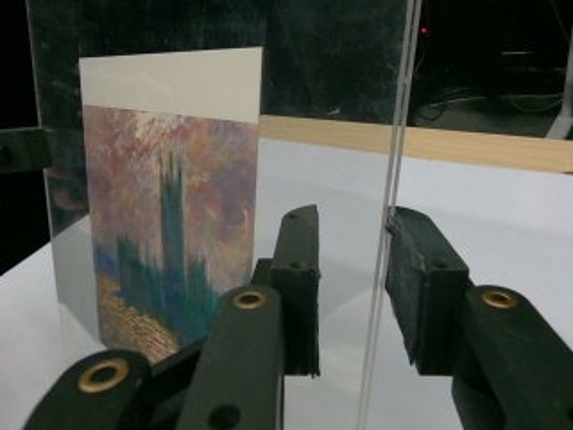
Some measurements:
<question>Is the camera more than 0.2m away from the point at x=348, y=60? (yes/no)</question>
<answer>No.</answer>
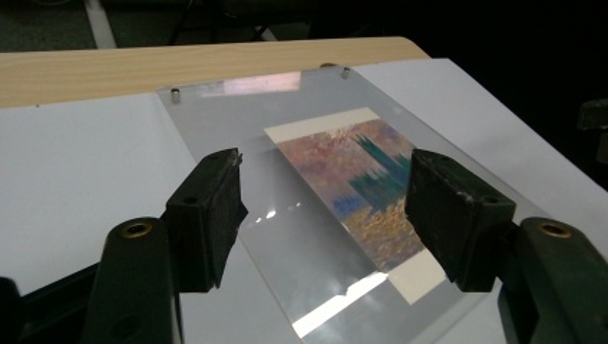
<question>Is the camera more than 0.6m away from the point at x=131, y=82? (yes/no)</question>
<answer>No.</answer>
